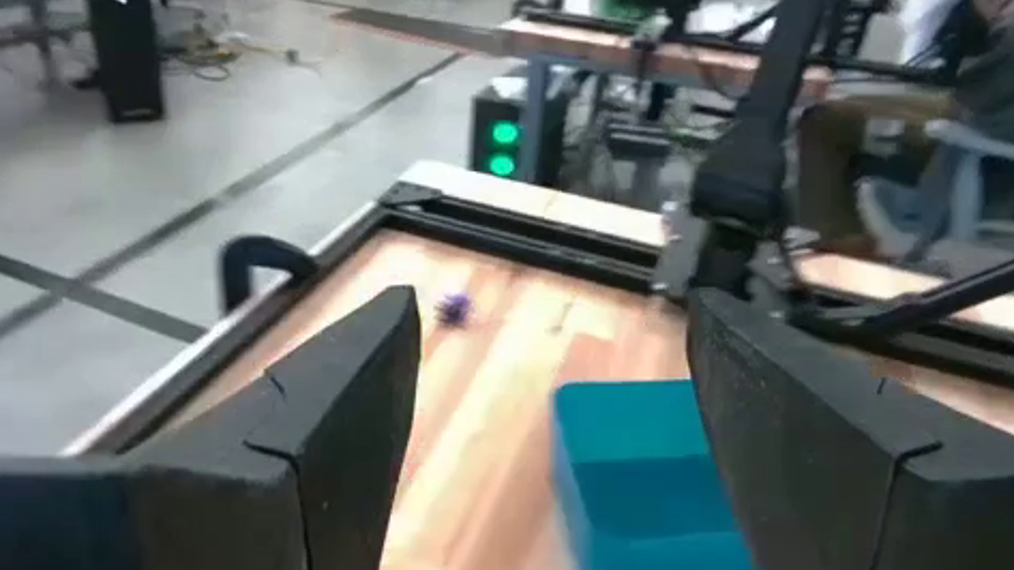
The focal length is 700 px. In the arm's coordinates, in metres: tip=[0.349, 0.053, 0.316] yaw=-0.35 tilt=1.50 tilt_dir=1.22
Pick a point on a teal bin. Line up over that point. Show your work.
Teal bin: pixel (637, 485)
Spot straight below the gripper: below the image
Error right in the image ≈ 0.117 m
Error up in the image ≈ 0.276 m
Image right, in the arm's axes = (cos(yaw), sin(yaw)) = (cos(-0.35), sin(-0.35)) = (0.939, -0.343)
Image up, in the arm's axes = (-sin(yaw), cos(yaw)) = (0.343, 0.939)
Move = error right · image right + error up · image up = 0.117 · (0.939, -0.343) + 0.276 · (0.343, 0.939) = (0.205, 0.219) m
New position = tip + move = (0.349, 0.053) + (0.205, 0.219) = (0.554, 0.272) m
Distance to move = √(0.205² + 0.219²) = 0.300 m
Lined up already (within 0.02 m)? 0.300 ≥ 0.02, so no
